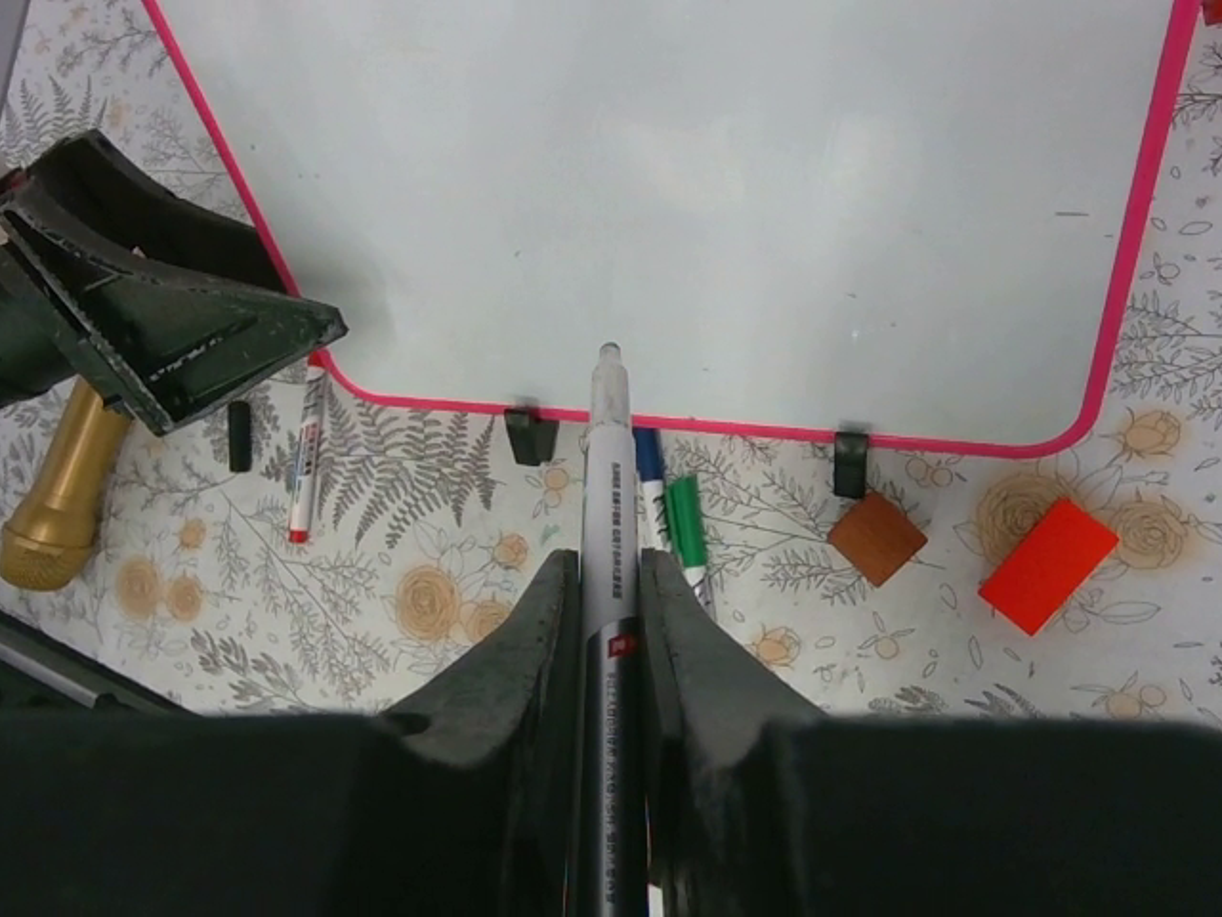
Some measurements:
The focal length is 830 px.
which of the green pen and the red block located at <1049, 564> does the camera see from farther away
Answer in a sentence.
Seen from the camera, of the green pen and the red block located at <1049, 564> the further one is the green pen.
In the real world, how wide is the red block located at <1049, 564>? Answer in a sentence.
Edge to edge, the red block located at <1049, 564> spans 2.6 cm.
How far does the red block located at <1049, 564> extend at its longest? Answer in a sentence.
The object referred to as the red block located at <1049, 564> is roughly 4.9 cm long.
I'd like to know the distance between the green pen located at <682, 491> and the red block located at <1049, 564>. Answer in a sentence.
As the crow flies, the green pen located at <682, 491> to the red block located at <1049, 564> is 15.3 cm.
